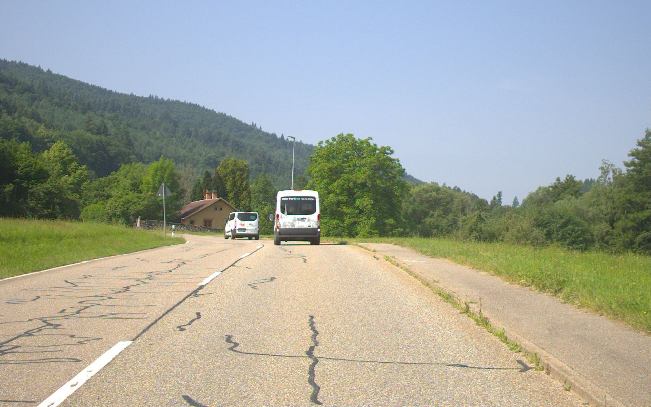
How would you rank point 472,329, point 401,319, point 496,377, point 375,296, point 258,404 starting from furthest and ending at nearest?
point 375,296, point 401,319, point 472,329, point 496,377, point 258,404

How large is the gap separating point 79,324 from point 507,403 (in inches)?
250

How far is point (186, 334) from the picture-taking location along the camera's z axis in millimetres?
12247

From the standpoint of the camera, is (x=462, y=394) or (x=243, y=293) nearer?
(x=462, y=394)

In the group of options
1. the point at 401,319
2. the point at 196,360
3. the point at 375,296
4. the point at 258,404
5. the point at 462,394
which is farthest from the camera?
the point at 375,296

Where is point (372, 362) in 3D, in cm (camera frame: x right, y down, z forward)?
(43, 144, 1034)

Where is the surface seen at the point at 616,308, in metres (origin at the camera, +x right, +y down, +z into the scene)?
(3.39, 1.25, 13.45)

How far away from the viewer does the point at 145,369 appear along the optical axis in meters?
9.84

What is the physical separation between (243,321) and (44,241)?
19822mm

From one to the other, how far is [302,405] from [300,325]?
16.3 ft

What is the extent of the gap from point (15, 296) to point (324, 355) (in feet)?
25.9

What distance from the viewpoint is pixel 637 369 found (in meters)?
9.43

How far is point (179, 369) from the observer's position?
983cm

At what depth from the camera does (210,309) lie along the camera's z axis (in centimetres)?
1508

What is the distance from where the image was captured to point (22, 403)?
8176 mm

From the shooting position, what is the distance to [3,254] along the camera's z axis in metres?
26.6

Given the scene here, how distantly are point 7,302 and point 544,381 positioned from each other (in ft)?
30.1

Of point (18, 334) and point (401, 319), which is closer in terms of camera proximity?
point (18, 334)

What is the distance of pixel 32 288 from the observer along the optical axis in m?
18.9

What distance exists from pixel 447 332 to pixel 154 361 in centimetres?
372

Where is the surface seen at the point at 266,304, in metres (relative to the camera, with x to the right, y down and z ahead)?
(-0.78, 1.42, 15.83)

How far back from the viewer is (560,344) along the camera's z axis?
10959mm
